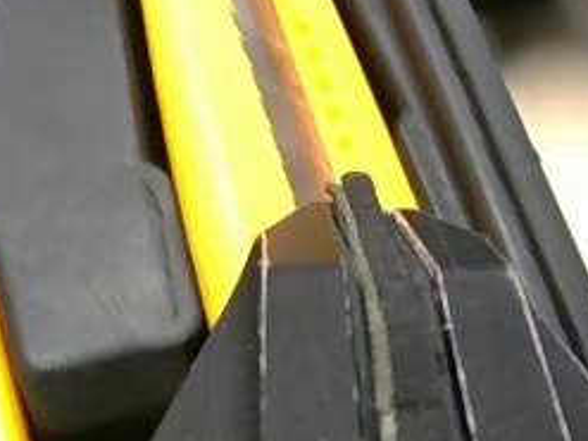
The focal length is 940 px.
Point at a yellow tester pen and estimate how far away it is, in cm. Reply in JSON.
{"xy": [270, 110], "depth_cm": 12.6}
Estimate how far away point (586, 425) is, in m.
0.06
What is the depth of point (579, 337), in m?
0.11
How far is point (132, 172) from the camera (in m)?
0.13
